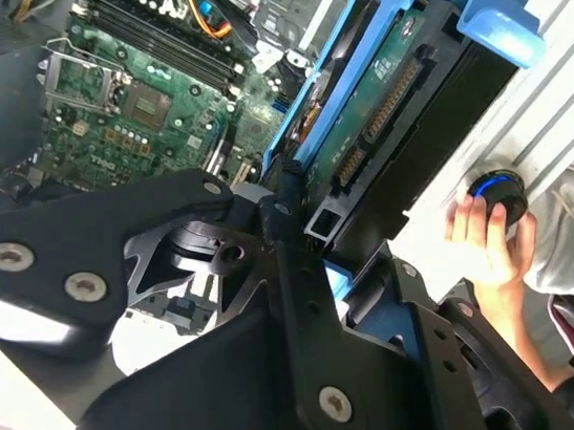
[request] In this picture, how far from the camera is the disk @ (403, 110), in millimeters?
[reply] 109 mm
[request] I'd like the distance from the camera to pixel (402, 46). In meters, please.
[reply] 0.11 m
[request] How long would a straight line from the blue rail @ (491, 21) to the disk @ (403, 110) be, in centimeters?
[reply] 3 cm
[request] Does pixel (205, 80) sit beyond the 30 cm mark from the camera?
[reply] yes
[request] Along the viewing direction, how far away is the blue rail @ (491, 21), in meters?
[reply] 0.09 m
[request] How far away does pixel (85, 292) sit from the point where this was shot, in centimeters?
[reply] 7 cm
